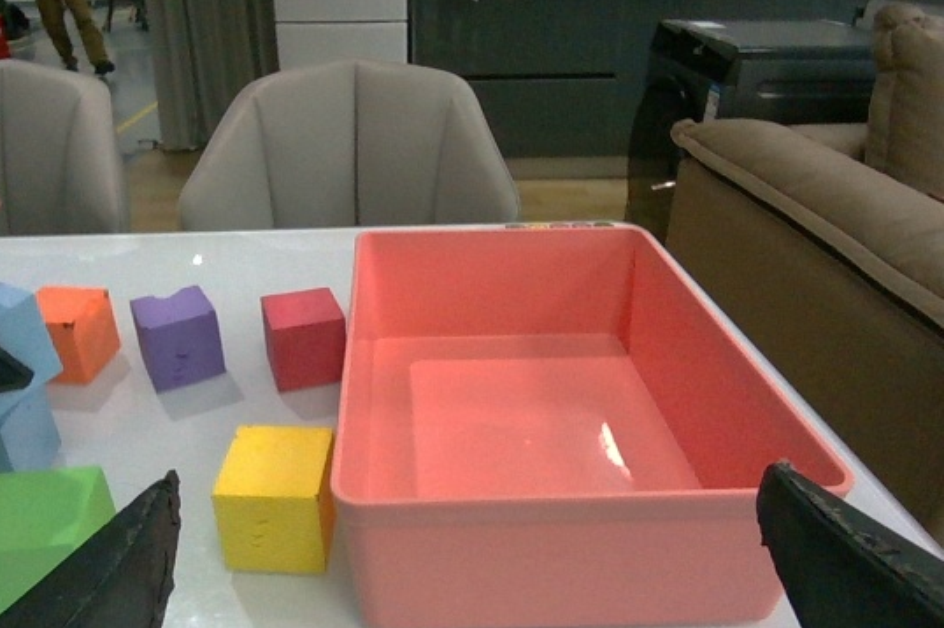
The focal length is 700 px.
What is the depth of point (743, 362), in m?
0.422
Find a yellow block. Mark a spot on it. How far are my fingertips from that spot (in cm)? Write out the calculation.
Where the fingertips would meet: at (438, 488), depth ≈ 10.0 cm
Yellow block: at (271, 497), depth ≈ 38.0 cm
Ahead = object depth − fingertip depth = 38.0 − 10.0 = 28.0 cm
Right of the fingertips ≈ -6.9 cm
Down from the fingertips ≈ 6.8 cm
Total distance = √(ahead² + right² + down²) = √(28.0² + (-6.9)² + 6.8²) = 29.6 cm
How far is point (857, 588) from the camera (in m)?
0.080
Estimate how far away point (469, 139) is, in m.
1.001
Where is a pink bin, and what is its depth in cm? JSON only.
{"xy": [560, 435], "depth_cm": 52.2}
